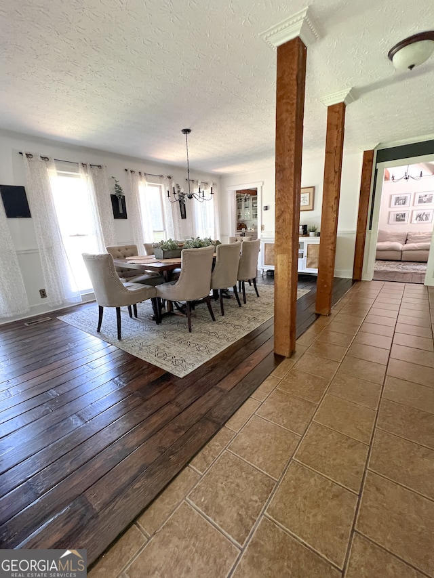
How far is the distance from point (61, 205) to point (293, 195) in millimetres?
3752

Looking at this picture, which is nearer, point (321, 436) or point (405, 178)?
point (321, 436)

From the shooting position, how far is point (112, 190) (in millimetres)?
4492

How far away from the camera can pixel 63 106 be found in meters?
2.64

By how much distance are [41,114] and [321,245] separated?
12.0 ft

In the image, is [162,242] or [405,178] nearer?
[162,242]

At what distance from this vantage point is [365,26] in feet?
5.55

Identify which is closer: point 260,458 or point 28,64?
point 260,458

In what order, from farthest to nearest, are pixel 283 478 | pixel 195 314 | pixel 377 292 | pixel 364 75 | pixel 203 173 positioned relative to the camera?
pixel 203 173
pixel 377 292
pixel 195 314
pixel 364 75
pixel 283 478

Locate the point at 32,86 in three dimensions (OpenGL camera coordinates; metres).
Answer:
(-1.69, 1.85, -2.23)

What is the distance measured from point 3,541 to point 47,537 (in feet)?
0.56

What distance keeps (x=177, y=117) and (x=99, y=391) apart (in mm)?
3155

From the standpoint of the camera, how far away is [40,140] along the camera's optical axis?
357 cm

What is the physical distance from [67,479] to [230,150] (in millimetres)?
4869

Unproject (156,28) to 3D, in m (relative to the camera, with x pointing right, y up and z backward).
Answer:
(-0.41, 1.77, -1.65)

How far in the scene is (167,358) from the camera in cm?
225

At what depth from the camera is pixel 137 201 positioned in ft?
15.8

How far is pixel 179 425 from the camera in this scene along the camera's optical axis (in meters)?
1.50

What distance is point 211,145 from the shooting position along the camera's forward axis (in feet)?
13.6

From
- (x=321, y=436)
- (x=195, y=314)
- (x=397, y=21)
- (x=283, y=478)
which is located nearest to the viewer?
(x=283, y=478)

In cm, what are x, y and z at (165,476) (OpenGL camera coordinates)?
(-25, -92, -120)

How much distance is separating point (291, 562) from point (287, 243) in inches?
69.1

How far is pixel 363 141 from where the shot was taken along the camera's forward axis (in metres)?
4.18
